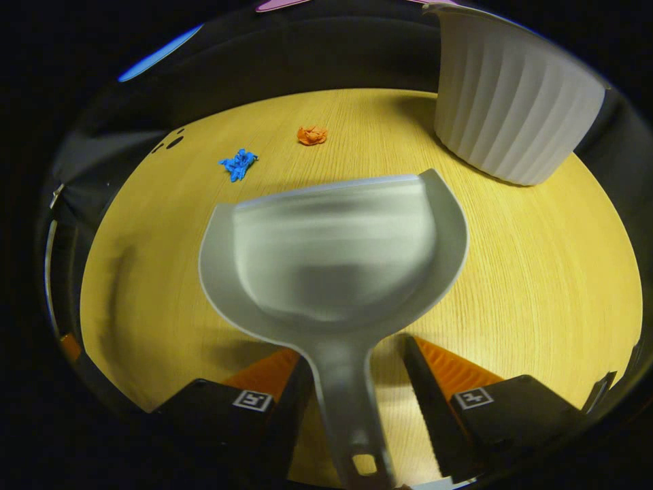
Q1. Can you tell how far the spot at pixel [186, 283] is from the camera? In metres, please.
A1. 0.186

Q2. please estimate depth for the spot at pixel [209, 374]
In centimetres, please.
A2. 13.9

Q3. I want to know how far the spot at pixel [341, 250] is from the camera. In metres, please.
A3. 0.168

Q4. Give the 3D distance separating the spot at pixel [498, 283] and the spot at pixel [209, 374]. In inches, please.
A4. 10.5

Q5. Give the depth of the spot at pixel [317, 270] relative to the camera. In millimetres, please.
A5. 163

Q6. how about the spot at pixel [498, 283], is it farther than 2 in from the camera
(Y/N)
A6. Y.

